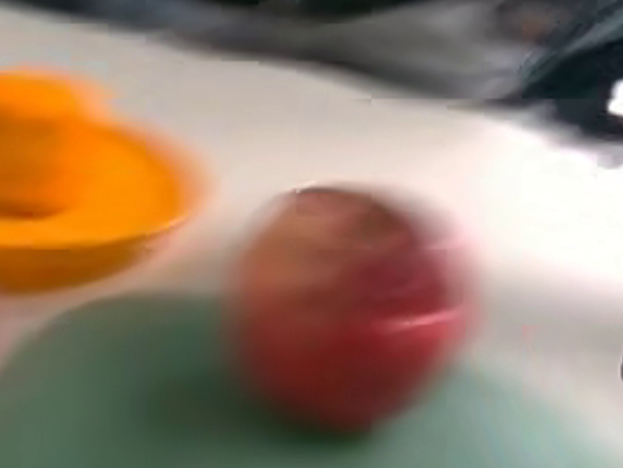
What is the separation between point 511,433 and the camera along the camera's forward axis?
0.33 metres

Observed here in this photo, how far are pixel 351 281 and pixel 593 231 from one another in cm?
33.2

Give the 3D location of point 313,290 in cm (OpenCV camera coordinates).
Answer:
(0.0, 1.7, 27.5)

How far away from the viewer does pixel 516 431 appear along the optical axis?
0.33 m

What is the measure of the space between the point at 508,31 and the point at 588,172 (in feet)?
1.39

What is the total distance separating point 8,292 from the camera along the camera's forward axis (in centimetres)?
34.5

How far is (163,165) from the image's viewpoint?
0.47 m

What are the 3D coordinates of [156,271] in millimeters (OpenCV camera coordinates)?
(-66, 16, 389)

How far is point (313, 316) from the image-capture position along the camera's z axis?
0.28 m

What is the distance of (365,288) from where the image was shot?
274 millimetres

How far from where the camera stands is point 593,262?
518mm

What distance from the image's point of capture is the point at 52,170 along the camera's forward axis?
1.315 ft

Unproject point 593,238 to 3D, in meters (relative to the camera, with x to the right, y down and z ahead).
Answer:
(0.163, 0.004, 0.558)

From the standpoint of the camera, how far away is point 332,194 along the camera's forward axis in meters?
0.31
